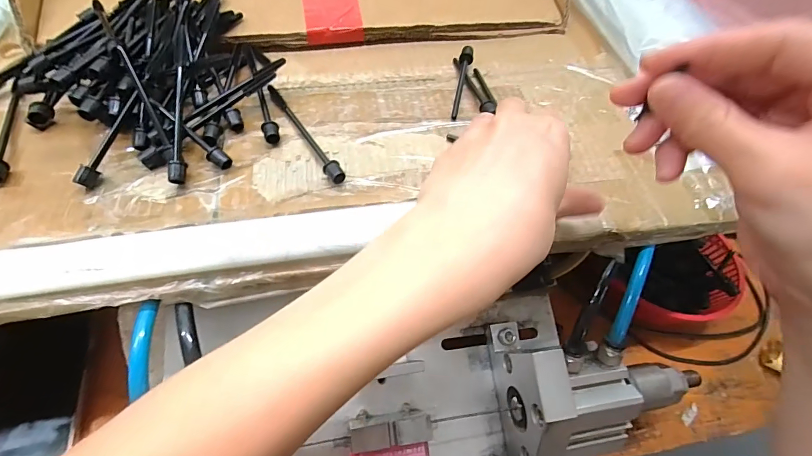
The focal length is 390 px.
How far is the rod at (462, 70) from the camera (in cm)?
29.5
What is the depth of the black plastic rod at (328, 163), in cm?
25.9
